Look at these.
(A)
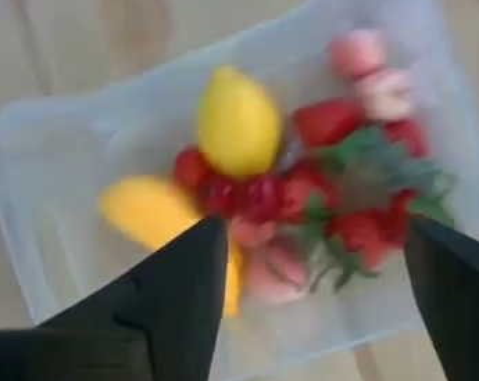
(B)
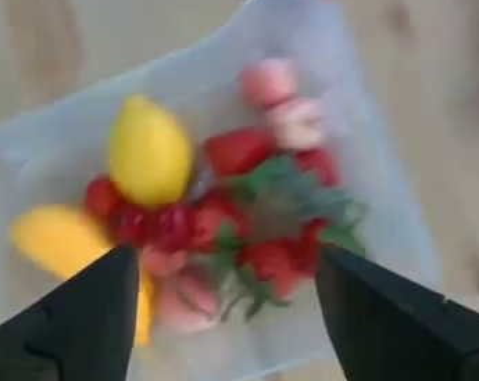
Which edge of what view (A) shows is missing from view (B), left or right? left
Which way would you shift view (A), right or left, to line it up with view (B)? left
